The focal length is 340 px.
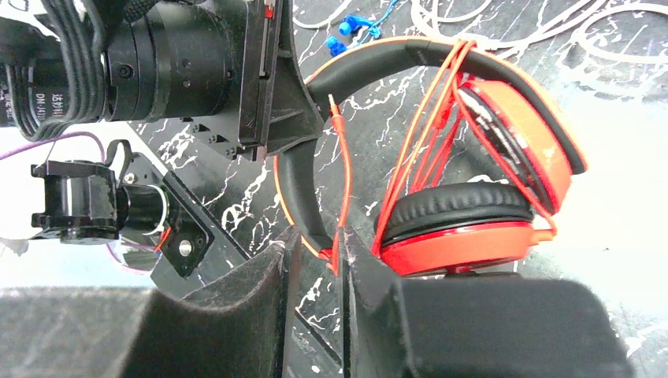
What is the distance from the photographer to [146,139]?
1.594ft

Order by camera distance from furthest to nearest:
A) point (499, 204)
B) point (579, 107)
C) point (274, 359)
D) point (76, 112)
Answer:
point (579, 107) > point (499, 204) > point (76, 112) > point (274, 359)

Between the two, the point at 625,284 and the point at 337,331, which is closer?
the point at 625,284

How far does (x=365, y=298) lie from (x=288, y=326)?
6.9 cm

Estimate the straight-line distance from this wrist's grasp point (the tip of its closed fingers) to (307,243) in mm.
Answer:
93

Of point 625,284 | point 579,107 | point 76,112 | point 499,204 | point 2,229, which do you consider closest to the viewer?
point 76,112

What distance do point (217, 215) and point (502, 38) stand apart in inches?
13.72

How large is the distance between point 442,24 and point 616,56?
0.448 ft

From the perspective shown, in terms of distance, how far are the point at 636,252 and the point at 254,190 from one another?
34.2cm

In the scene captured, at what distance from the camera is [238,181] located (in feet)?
1.318

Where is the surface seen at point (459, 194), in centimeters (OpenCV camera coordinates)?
(6.1, 0.1, 16.7)

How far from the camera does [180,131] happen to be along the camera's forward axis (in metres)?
0.455

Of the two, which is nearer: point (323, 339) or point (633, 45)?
point (633, 45)

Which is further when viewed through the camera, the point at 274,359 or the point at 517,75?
the point at 517,75

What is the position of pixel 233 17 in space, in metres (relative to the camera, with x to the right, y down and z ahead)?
(-0.049, -0.084, 0.164)

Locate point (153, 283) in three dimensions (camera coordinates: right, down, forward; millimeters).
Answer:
(-243, 121, 454)

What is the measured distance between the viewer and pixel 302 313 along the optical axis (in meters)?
0.348

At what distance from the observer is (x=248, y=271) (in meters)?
0.091

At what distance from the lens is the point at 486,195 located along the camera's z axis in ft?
0.537

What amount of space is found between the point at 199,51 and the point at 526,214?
0.578 feet

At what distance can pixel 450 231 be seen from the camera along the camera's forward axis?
16.3cm

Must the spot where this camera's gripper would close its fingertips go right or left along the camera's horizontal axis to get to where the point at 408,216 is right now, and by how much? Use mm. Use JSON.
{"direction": "right", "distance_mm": 45}

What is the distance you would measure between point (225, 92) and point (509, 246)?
16.1 cm

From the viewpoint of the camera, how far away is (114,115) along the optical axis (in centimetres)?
14.9

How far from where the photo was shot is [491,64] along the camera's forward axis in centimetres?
18.7

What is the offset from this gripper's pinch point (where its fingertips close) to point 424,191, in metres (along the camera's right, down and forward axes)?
(0.053, -0.018, 0.025)

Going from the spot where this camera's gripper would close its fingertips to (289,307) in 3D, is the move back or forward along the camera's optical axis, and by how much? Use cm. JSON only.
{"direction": "back", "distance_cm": 1.9}
